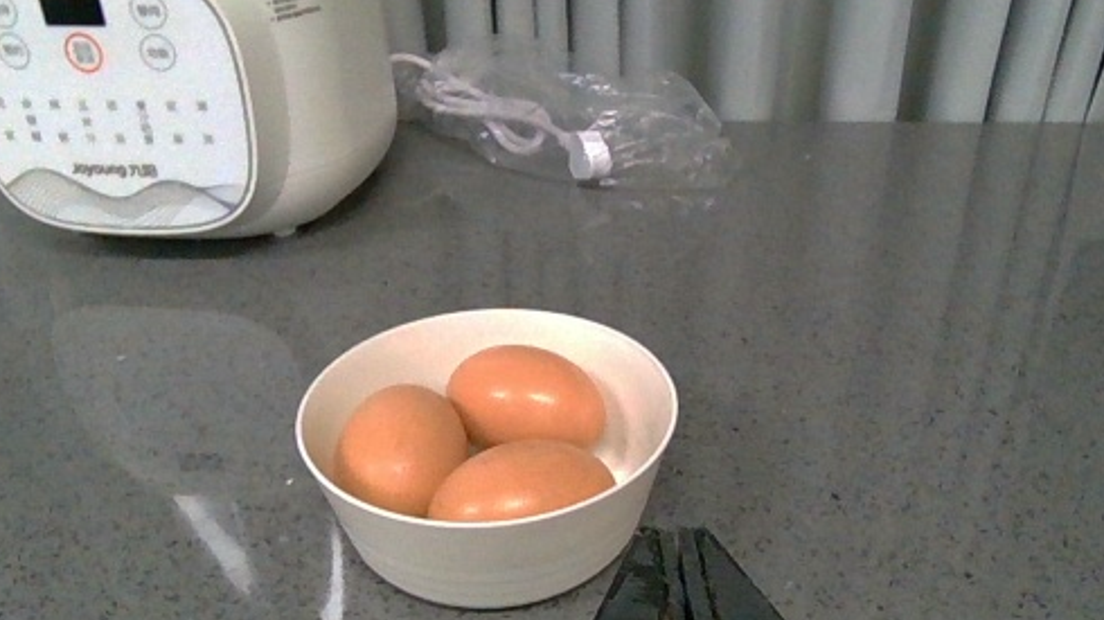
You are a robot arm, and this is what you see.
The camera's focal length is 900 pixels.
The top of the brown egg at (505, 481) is 4.5 centimetres above the countertop.
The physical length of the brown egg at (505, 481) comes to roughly 4.8 centimetres.
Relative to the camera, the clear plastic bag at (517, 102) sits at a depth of 62.2 centimetres.
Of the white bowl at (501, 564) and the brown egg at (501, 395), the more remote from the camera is the brown egg.
